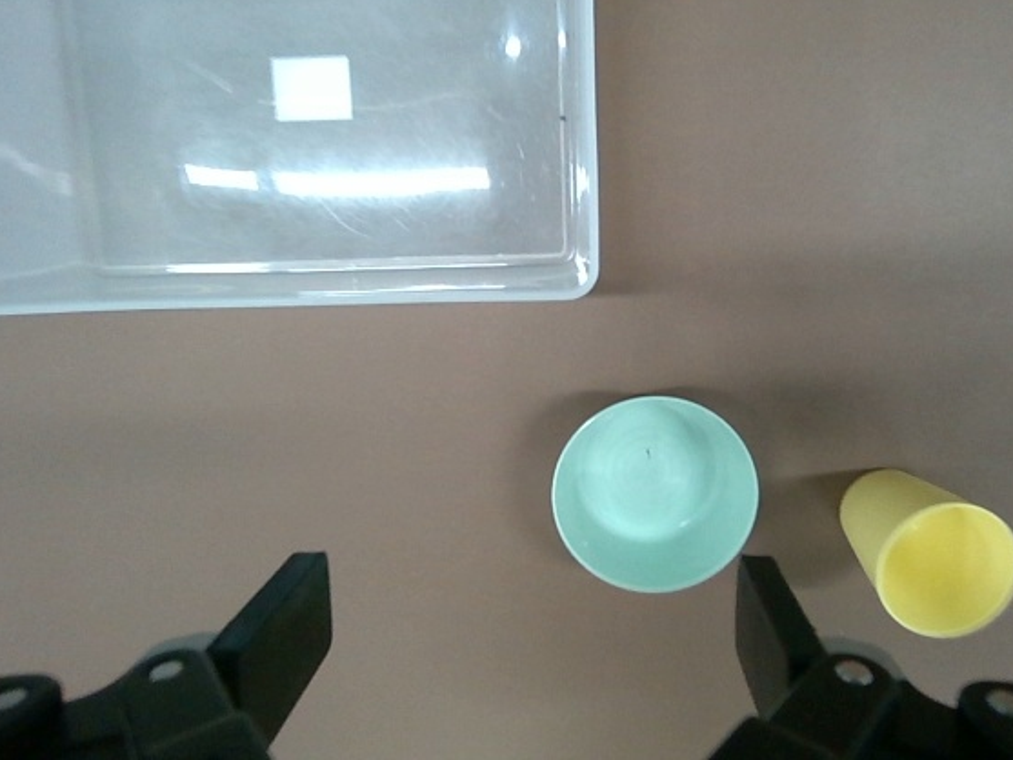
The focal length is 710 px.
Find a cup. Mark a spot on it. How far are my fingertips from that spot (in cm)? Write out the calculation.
Where the fingertips would meet: pixel (532, 597), depth ~ 16.4 cm
Cup: pixel (941, 560), depth ~ 42.5 cm
Forward = object depth - fingertip depth = 42.5 - 16.4 = 26.1 cm
Right of the fingertips ~ 23.1 cm
Down from the fingertips ~ 7.7 cm
Distance = sqrt(forward**2 + right**2 + down**2) = sqrt(26.1**2 + 23.1**2 + 7.7**2) = 35.7 cm
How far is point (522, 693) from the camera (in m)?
0.48
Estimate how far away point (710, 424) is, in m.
0.43
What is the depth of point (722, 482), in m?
0.44
